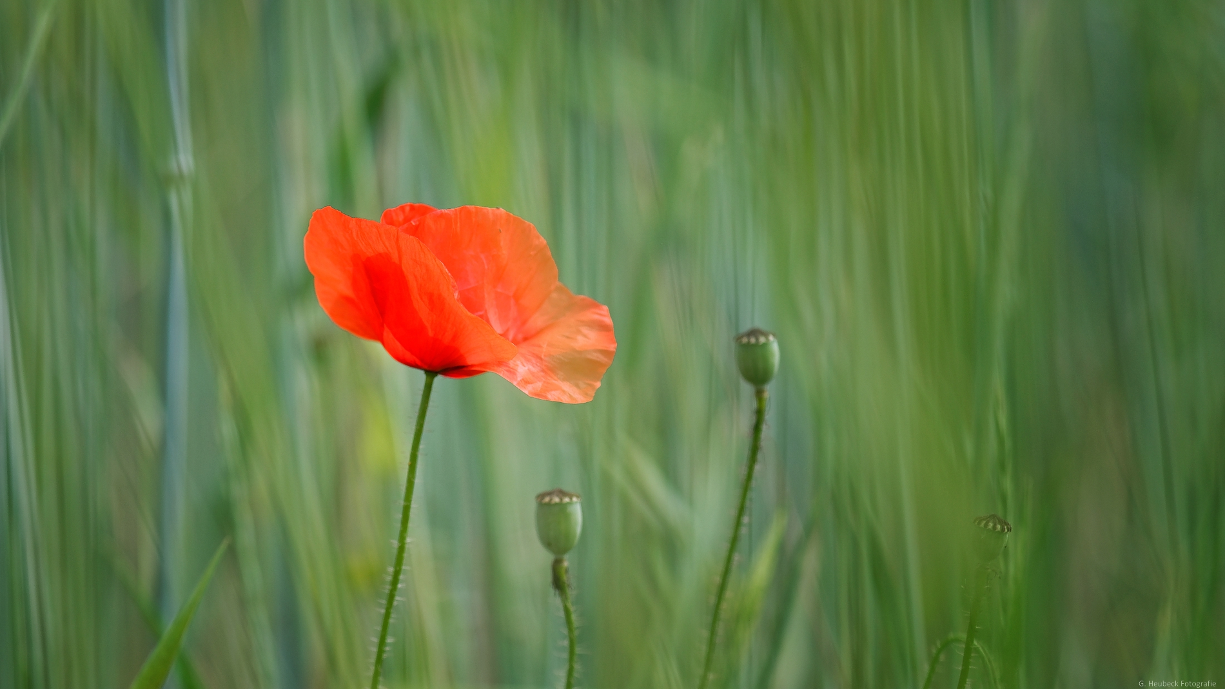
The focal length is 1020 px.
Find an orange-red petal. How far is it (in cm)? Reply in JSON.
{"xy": [397, 294], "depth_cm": 21.2}
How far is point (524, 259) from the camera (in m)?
0.22
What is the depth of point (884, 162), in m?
0.22
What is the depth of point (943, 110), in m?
0.21
